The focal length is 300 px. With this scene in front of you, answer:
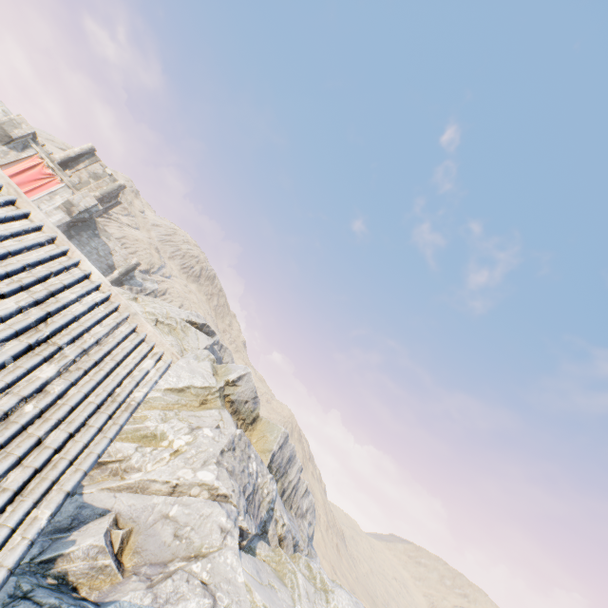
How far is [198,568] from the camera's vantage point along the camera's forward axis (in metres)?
9.46

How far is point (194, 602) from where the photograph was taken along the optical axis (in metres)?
8.47

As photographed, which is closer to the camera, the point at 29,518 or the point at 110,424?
the point at 29,518

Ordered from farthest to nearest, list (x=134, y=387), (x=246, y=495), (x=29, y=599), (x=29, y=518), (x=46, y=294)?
(x=246, y=495) → (x=29, y=599) → (x=134, y=387) → (x=46, y=294) → (x=29, y=518)

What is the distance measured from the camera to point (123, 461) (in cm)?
1370

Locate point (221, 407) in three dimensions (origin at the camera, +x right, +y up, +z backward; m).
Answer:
(-6.40, -8.03, -23.69)

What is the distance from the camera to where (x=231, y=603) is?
8977 mm

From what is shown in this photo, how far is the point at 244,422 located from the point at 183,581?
59.3 feet

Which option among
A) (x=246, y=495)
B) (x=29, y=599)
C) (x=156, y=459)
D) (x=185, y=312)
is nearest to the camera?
(x=29, y=599)

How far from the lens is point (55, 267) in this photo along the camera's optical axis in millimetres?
3777

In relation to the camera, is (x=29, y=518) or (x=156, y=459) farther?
(x=156, y=459)

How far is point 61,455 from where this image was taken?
3004 millimetres

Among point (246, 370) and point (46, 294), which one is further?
point (246, 370)

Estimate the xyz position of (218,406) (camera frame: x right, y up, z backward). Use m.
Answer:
(-6.74, -8.09, -24.09)

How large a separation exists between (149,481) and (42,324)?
12.1 m

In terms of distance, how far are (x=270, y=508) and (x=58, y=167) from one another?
3520cm

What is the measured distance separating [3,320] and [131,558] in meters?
10.8

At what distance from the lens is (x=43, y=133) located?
79188 mm

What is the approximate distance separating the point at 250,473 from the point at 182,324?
2142cm

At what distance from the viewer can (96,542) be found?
8.98 meters

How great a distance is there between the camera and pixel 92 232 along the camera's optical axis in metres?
32.9

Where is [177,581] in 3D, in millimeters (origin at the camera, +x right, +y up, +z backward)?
(-3641, -7977, -8727)

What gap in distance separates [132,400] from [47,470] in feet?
3.66
